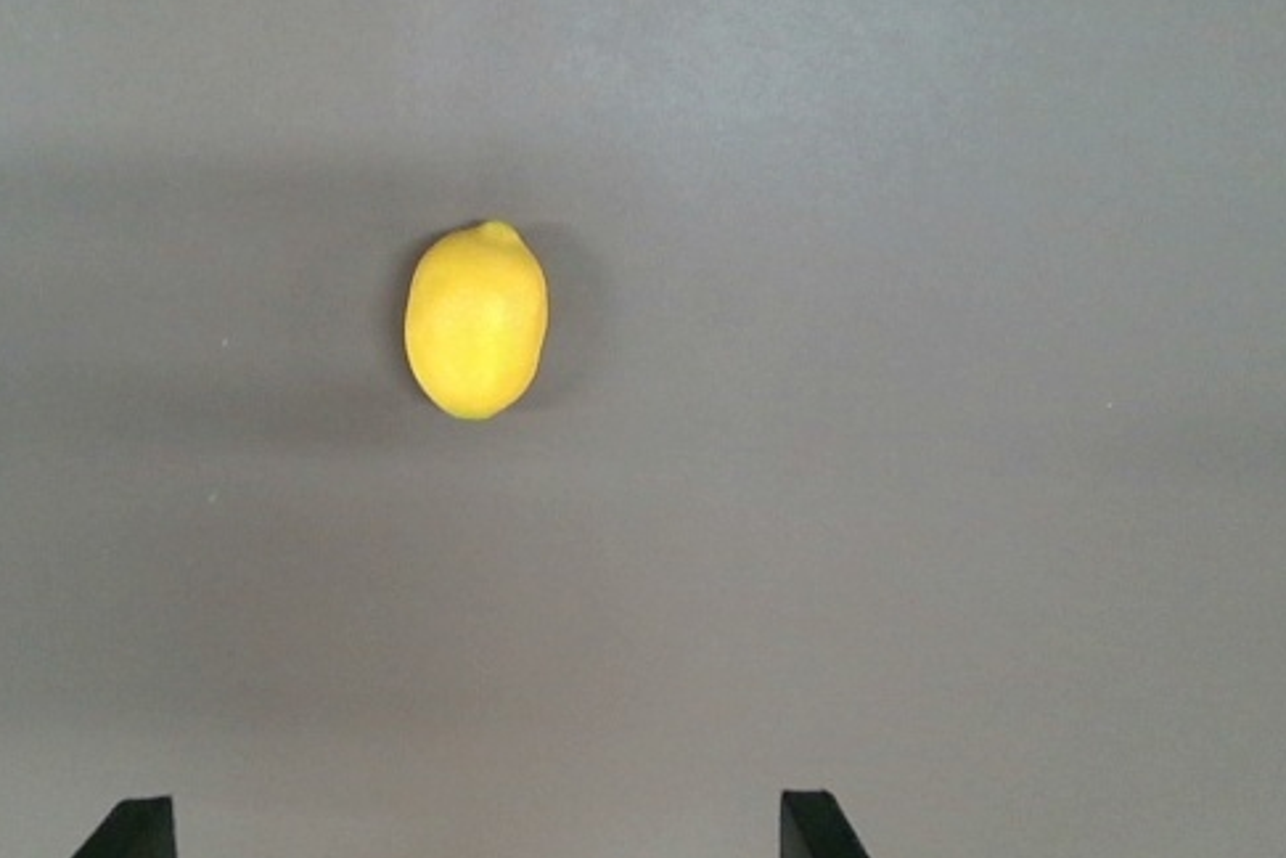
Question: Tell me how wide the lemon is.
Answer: 0.063 meters.

